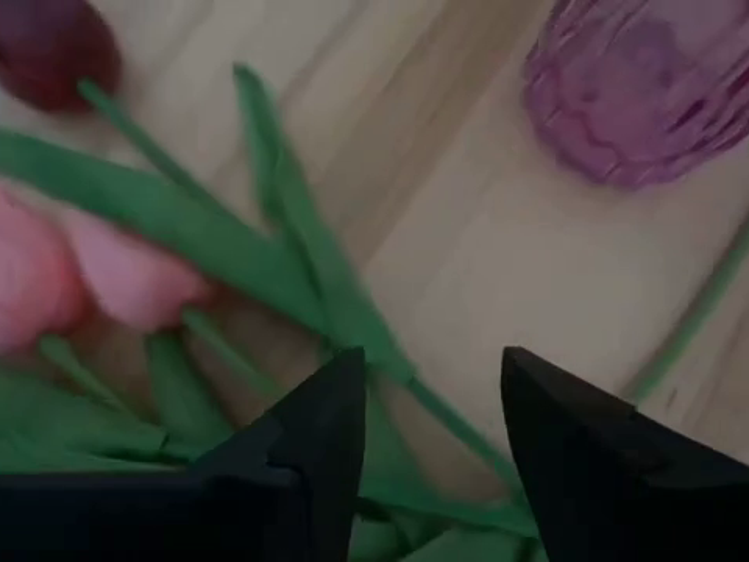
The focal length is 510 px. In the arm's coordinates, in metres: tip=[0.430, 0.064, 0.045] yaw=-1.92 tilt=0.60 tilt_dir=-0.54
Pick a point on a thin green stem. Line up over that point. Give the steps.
Thin green stem: at (420, 397)
Going straight down, the gripper lands at: (410, 383)
Gap right in the picture ≈ 0.004 m
Gap up in the picture ≈ -0.004 m
Picture right, in the arm's axes = (cos(yaw), sin(yaw)) = (cos(-1.92), sin(-1.92)) = (-0.342, -0.940)
Picture up, in the arm's axes = (-sin(yaw), cos(yaw)) = (0.940, -0.342)
Move = gap right × picture right + gap up × picture up = 0.004 × (-0.342, -0.940) + (-0.004) × (0.940, -0.342) = (-0.005, -0.002) m
New position = tip + move = (0.430, 0.064) + (-0.005, -0.002) = (0.425, 0.062) m
Length of the move = √((-0.005)² + (-0.002)²) = 0.005 m
Lined up before moving (within 0.02 m)? 0.005 < 0.02, so yes
